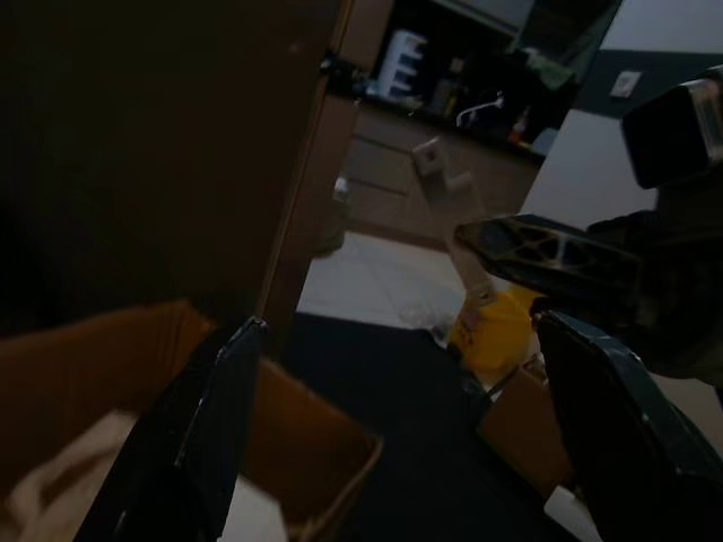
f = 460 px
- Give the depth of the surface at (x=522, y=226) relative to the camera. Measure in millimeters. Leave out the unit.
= 163
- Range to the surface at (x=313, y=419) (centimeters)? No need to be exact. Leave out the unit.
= 52
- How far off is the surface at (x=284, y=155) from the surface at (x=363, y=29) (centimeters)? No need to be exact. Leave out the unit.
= 19
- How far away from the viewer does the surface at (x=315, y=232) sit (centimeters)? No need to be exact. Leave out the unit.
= 67
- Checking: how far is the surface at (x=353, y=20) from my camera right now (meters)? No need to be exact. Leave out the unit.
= 0.57
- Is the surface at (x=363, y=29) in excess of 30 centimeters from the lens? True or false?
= True
